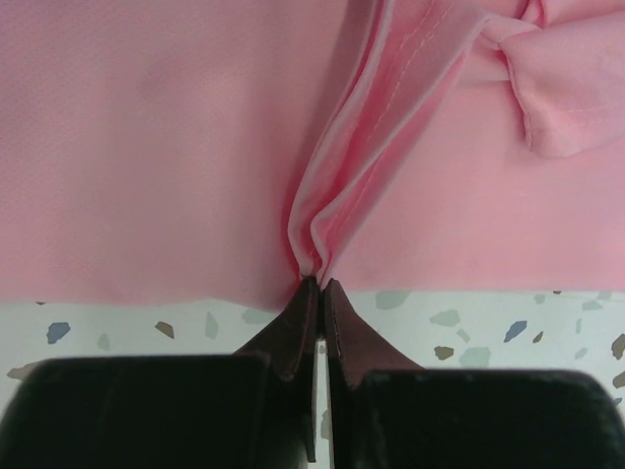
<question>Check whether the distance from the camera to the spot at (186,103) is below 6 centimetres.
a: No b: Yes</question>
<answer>a</answer>
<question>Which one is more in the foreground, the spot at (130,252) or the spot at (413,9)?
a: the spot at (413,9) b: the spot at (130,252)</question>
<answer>a</answer>
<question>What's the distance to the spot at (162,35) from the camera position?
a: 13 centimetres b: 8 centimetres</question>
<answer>a</answer>
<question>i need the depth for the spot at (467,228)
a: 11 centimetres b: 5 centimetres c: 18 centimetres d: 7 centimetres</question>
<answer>c</answer>
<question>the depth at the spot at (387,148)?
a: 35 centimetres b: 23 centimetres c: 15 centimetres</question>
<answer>c</answer>
